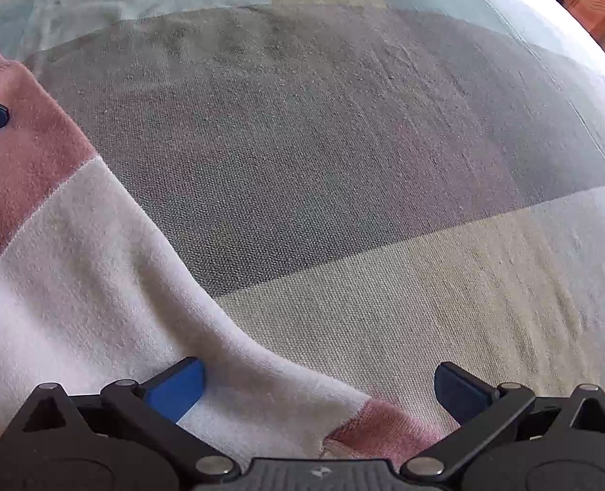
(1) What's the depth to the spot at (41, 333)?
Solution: 12 centimetres.
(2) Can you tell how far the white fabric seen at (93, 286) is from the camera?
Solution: 14 centimetres.
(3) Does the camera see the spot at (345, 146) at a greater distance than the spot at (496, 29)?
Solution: No.
